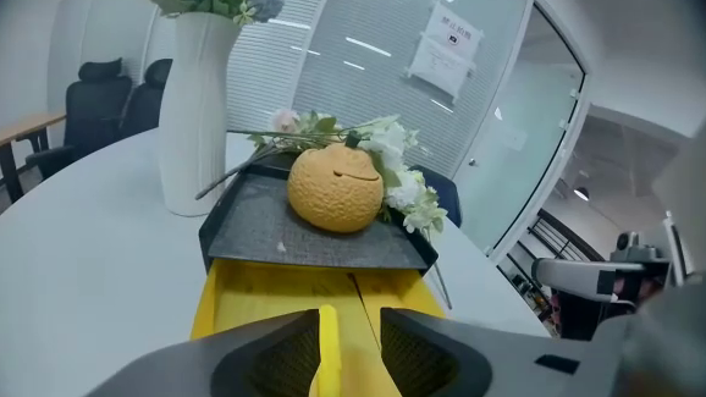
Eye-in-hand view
(1) The orange round fruit: how wide (inches)? A rough figure will do.
Solution: 3
(2) Camera-to-dark tray range (inches)? A rough figure will do.
Solution: 6
(3) depth from camera for the white vase
I need it in inches. A rough figure will do.
Solution: 6
(4) Determine the distance from the dark tray seen at (254,216) to the orange round fruit seen at (335,187). I need it in inches. A rough figure will do.
Solution: 3
(5) What's the camera's distance to the orange round fruit (inches)? A rough figure will do.
Solution: 6
